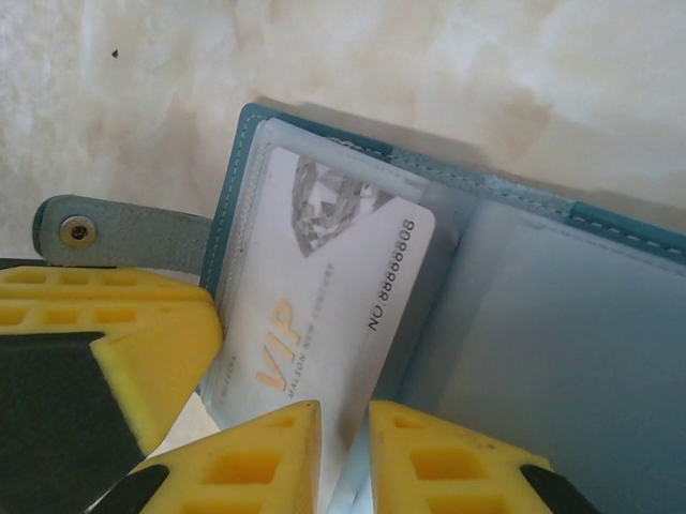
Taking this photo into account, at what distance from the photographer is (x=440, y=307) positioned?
0.299 ft

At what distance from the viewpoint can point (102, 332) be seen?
0.099 metres

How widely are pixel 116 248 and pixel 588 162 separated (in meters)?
0.128

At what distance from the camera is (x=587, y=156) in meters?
0.079

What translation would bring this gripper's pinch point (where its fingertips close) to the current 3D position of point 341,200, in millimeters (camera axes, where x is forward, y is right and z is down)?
(4, -1, -49)

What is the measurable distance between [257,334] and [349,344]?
3.3 centimetres

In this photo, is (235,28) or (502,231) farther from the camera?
(235,28)

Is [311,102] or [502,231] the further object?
[311,102]

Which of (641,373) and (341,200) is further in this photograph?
(341,200)

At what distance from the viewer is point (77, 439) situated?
0.097 meters

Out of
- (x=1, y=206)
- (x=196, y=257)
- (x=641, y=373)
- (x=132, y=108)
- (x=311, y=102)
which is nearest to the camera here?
(x=641, y=373)

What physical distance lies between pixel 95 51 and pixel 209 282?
0.501 ft

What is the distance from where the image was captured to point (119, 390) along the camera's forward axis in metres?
0.098

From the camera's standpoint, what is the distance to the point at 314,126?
4.70 inches

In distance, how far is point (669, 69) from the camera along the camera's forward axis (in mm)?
71

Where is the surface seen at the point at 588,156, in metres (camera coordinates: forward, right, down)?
(0.079, 0.046, -0.020)

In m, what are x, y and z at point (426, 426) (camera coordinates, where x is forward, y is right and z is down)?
(0.076, 0.015, 0.030)

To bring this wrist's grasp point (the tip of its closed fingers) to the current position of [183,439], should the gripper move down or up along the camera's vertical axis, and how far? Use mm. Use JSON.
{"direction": "down", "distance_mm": 36}

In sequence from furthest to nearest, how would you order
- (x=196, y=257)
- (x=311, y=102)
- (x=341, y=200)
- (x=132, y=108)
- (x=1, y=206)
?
(x=1, y=206), (x=132, y=108), (x=196, y=257), (x=311, y=102), (x=341, y=200)

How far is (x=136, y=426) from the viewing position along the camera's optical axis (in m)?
0.103

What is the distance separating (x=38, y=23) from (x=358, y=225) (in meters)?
0.279

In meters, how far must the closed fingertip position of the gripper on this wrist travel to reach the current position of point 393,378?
0.014

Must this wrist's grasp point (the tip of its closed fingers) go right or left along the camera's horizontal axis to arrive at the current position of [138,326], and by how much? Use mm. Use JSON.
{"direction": "left", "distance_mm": 52}

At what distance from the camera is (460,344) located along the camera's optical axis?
0.089 m

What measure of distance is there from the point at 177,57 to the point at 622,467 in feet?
0.606

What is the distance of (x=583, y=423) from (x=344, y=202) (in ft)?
0.211

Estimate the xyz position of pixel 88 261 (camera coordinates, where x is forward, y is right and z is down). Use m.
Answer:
(0.126, -0.077, 0.000)
